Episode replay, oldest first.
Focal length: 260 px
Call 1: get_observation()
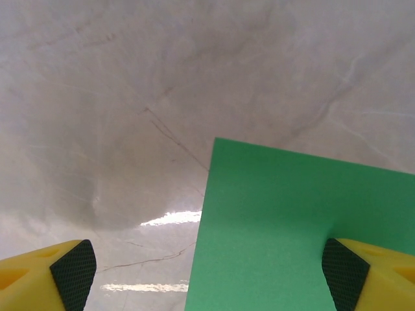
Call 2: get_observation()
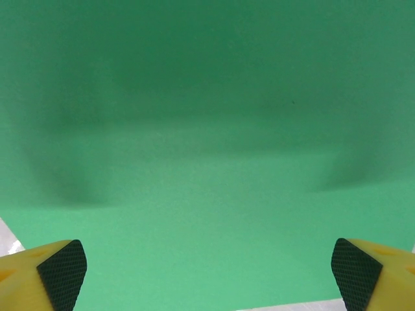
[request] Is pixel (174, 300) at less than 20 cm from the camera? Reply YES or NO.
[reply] YES.
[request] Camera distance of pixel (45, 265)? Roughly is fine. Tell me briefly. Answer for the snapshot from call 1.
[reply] The camera is 7 cm from pixel (45, 265).
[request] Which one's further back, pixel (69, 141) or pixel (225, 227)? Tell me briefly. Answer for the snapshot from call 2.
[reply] Farther: pixel (225, 227)
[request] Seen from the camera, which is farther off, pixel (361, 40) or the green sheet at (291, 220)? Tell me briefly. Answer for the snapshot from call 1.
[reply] That would be the green sheet at (291, 220).
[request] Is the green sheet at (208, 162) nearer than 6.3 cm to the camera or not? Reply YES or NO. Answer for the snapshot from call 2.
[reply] NO.
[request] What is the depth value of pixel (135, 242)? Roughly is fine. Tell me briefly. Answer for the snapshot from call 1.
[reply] 10 cm.
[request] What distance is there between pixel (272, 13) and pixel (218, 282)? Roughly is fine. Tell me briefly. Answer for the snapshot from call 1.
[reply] Roughly 10 cm.
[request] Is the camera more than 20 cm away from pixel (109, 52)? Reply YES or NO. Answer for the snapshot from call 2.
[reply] NO.
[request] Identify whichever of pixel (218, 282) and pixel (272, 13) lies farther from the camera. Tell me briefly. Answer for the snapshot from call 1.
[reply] That would be pixel (218, 282).
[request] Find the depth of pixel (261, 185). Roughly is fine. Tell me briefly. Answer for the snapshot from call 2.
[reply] Looks like 11 cm.
